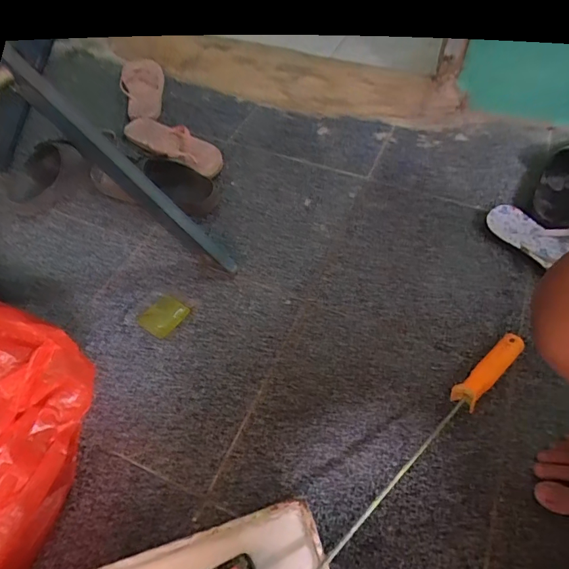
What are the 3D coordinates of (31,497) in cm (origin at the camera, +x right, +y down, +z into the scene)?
(-24.1, 20.3, 40.8)

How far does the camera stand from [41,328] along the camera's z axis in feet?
1.48

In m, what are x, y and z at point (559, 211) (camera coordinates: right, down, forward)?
(0.452, -0.120, 0.704)

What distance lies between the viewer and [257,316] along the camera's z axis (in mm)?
643

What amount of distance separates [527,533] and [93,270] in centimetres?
69.0

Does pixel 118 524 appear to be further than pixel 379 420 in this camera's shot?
No

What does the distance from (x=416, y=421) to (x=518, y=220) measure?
39.3cm

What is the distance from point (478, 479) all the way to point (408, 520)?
9.8cm

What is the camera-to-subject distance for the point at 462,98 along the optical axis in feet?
3.08

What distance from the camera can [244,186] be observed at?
805 mm

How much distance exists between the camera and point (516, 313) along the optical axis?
2.046 feet

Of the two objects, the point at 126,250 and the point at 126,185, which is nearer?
the point at 126,185

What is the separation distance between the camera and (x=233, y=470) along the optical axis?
0.51 meters

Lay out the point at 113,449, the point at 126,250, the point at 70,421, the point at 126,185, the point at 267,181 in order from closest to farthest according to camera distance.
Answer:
1. the point at 70,421
2. the point at 113,449
3. the point at 126,185
4. the point at 126,250
5. the point at 267,181

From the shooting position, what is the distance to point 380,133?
89.4 cm

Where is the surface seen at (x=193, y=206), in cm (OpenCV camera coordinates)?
(-16.1, -13.7, 75.6)

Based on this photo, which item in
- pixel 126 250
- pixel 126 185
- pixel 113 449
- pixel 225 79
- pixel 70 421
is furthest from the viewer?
pixel 225 79

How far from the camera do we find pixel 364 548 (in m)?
0.46

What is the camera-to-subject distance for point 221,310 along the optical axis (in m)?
0.65

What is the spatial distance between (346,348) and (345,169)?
1.238 feet

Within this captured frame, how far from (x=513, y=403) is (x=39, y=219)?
0.82 meters

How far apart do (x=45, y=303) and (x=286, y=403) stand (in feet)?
1.35
